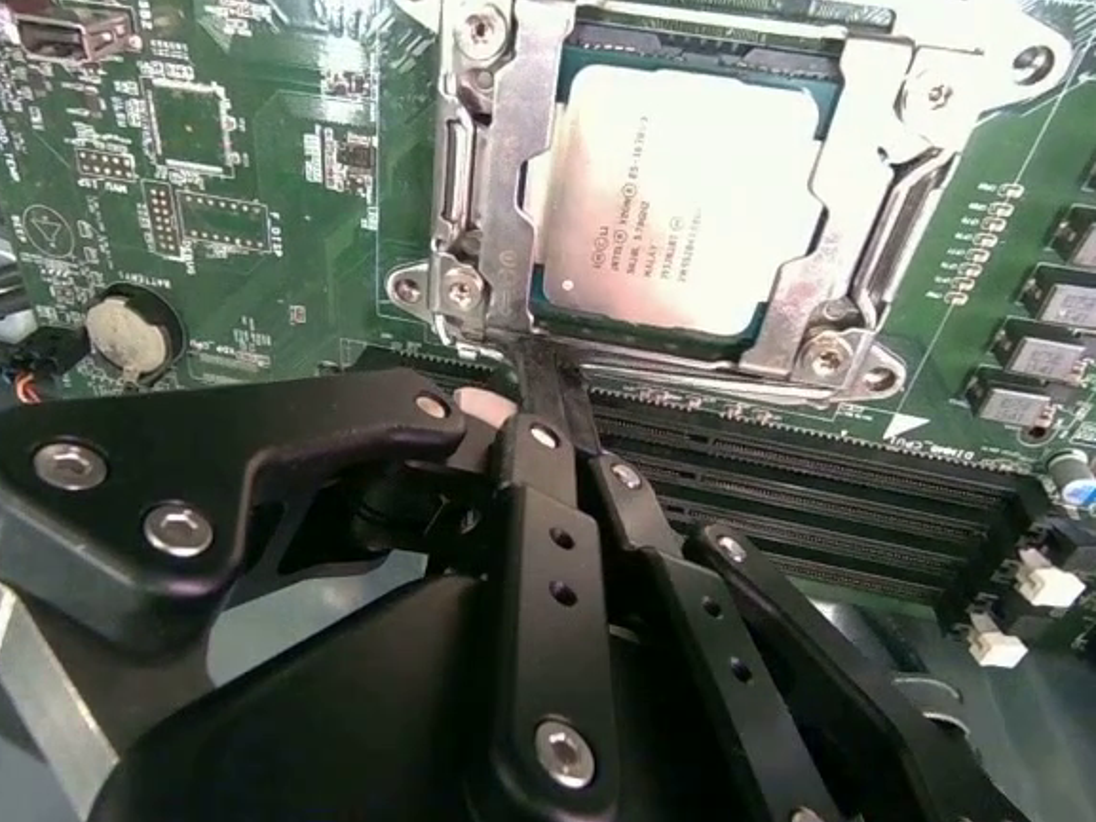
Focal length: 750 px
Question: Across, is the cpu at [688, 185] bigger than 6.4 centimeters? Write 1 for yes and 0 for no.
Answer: 0

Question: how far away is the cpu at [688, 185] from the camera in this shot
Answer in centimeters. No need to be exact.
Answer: approximately 12 centimeters

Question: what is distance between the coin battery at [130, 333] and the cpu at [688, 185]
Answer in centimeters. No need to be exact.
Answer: approximately 13 centimeters

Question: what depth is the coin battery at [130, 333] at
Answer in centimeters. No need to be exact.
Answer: approximately 17 centimeters

